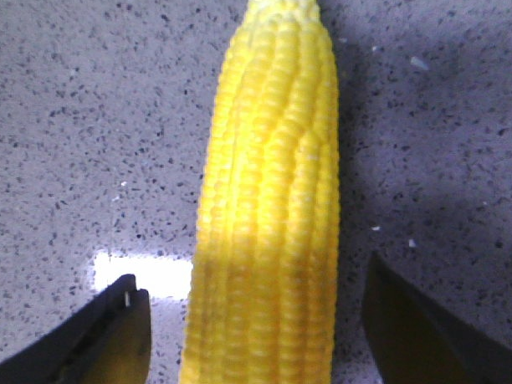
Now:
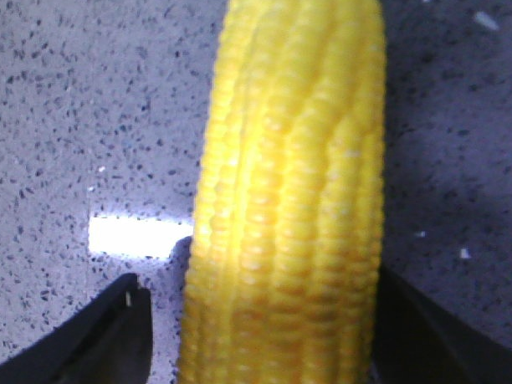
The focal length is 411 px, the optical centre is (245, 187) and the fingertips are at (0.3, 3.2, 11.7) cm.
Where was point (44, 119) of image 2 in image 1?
[78, 144]
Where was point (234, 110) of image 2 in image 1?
[229, 129]
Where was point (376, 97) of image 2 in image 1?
[331, 118]
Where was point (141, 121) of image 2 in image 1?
[156, 144]
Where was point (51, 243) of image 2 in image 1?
[80, 245]
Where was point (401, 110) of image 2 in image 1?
[358, 131]
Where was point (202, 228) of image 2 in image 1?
[205, 217]
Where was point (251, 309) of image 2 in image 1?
[241, 272]
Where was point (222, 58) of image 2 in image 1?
[221, 93]
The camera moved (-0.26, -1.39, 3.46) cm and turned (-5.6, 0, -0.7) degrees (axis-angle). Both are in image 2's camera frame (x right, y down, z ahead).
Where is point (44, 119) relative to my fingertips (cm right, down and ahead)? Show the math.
In image 1: (78, 144)
Lens distortion: small
Corrected for the turn = (78, 144) rotated by (5.6, 0, 0.7) degrees = (76, 101)
Shift in x = 76 − 44 = 32 px
Pixels from centre = 76 − 245 = -169 px
Depth = (focal length × move right − pixels from centre × move ahead) / shift = (411 × (-0.26) − (-169) × 3.46) / 32 = (-106.86 − (-584.74)) / 32 = 477.88 / 32 = 14.9 cm
Right of the camera = (x − centre x) × depth / focal length = (44 − 245) × 14.9 / 411 = -7.3 cm
Down from the camera = (y − centre y) × depth / focal length = (119 − 187) × 14.9 / 411 = -2.5 cm
Offset = (right, down, depth) − fingertips = (-7.3, -2.5, 14.9) − (0.3, 3.2, 11.7) = (-7.6, -5.7, 3.2) cm
If I closed now, would that point be between the fingertips? no
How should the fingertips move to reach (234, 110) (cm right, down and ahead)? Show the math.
In image 1: (229, 129)
Lens distortion: small
Corrected for the turn = (229, 129) rotated by (5.6, 0, 0.7) degrees = (230, 87)
Shift in y = 87 − 110 = -23 px
Pixels from centre = 87 − 187 = -100 px
Depth = (focal length × move down − pixels from centre × move ahead) / shift = (411 × (-1.39) − (-100) × 3.46) / (-23) = (-571.29 − (-346)) / (-23) = -225.29 / (-23) = 9.8 cm
Right of the camera = (x − centre x) × depth / focal length = (234 − 245) × 9.8 / 411 = -0.3 cm
Down from the camera = (y − centre y) × depth / focal length = (110 − 187) × 9.8 / 411 = -1.8 cm
Offset = (right, down, depth) − fingertips = (-0.3, -1.8, 9.8) − (0.3, 3.2, 11.7) = (-0.6, -5.0, -1.9) cm
If I closed now, would that point be between the fingertips? no
